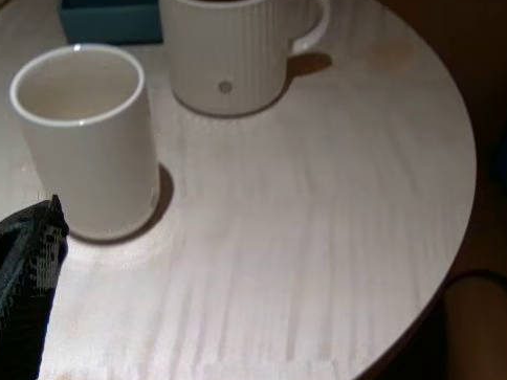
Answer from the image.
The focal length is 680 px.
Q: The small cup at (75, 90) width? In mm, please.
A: 67 mm
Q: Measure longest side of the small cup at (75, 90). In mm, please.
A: 114 mm
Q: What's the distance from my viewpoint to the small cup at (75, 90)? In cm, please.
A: 40.1 cm
